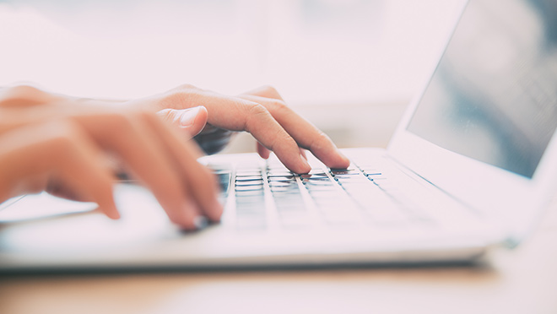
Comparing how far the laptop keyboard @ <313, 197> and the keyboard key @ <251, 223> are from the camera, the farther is the laptop keyboard.
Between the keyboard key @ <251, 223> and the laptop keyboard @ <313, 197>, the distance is 5.3 cm.
